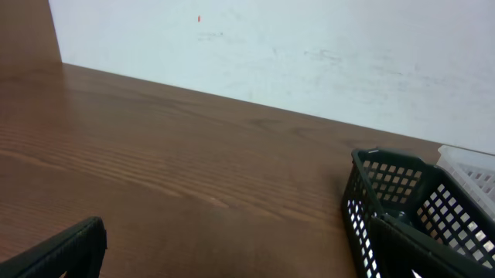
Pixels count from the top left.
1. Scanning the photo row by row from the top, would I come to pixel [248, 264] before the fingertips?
no
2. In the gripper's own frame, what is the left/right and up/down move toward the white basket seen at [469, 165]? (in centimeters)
33.6cm right and 13.1cm down
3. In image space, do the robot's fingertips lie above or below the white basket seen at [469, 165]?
below
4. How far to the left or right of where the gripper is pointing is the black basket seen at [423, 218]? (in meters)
0.234m right
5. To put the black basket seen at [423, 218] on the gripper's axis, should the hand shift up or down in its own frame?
down
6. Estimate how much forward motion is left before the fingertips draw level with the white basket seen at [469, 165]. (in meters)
0.254m
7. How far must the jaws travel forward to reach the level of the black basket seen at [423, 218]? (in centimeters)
18.3cm
